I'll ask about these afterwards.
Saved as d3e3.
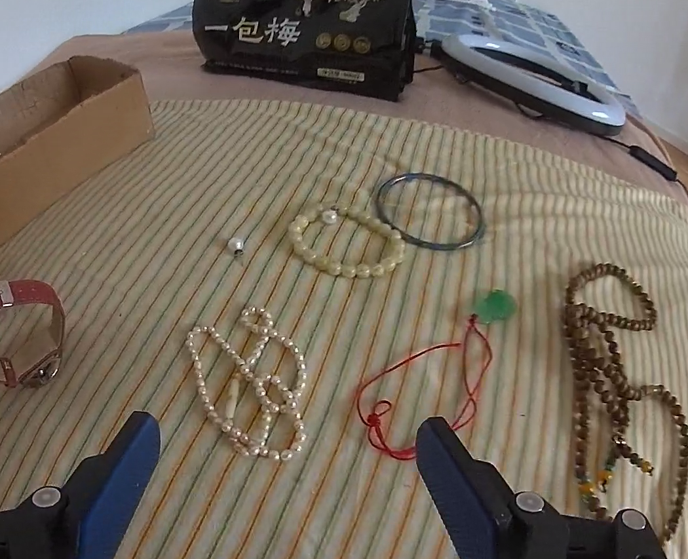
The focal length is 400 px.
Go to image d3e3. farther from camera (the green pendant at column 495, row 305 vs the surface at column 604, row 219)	the surface at column 604, row 219
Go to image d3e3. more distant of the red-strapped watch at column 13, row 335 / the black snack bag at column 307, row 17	the black snack bag
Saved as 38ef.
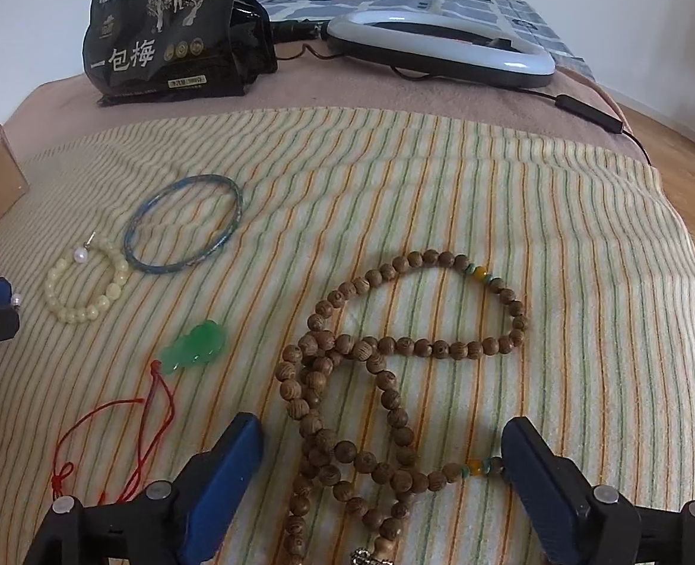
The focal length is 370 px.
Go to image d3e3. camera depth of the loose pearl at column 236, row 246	21.8 cm
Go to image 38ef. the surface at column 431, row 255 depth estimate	15.2 cm
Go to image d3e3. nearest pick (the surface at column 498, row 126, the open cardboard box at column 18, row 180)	the open cardboard box at column 18, row 180
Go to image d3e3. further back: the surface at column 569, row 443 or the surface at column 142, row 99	the surface at column 142, row 99
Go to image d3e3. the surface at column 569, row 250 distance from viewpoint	23.9 cm
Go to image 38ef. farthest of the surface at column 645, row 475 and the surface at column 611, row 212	the surface at column 611, row 212
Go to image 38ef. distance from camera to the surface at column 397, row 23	39.4 cm
